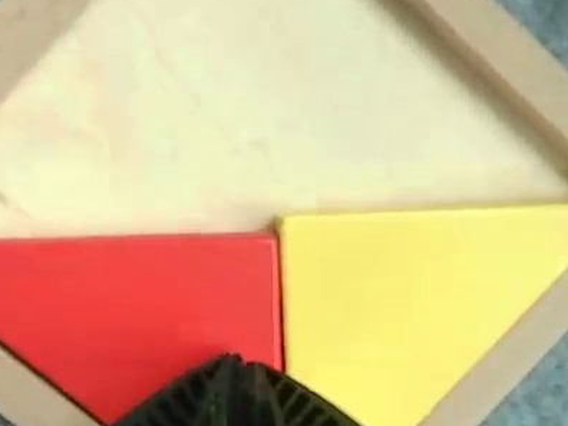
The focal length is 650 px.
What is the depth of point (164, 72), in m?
0.123
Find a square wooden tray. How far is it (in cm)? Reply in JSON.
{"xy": [329, 27], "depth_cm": 12.4}
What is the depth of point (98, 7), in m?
0.120
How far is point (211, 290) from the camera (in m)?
0.121
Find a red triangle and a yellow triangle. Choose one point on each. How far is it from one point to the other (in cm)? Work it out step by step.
Red triangle: at (112, 314), depth ≈ 12.0 cm
Yellow triangle: at (399, 297), depth ≈ 12.5 cm
Gap across the image ≈ 5.4 cm
Depth gap = 12.5 - 12.0 = 0.5 cm
Total distance = sqrt(gap across the image^2 + depth gap^2) = sqrt(5.4^2 + 0.5^2) = 5.4 cm
